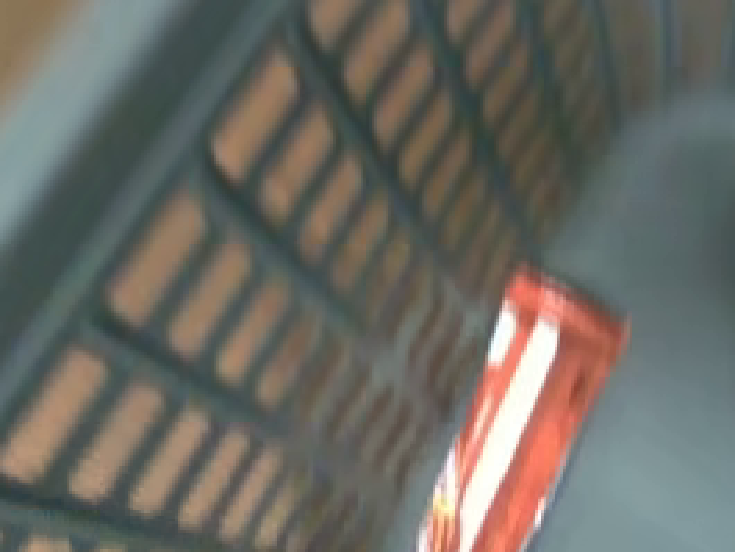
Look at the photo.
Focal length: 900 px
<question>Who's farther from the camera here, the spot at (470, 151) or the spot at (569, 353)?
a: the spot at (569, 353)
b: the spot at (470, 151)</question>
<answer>a</answer>
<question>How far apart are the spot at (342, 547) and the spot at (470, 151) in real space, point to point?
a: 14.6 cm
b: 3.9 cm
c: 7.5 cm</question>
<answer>a</answer>
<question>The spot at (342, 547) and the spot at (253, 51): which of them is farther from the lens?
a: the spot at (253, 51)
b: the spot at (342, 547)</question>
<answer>b</answer>
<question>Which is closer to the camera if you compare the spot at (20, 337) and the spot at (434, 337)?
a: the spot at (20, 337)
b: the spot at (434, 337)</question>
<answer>a</answer>
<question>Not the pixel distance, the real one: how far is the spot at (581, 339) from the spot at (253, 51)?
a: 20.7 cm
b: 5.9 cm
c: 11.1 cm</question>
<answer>a</answer>
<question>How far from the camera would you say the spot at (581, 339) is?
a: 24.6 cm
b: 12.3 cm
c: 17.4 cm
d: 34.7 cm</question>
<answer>d</answer>
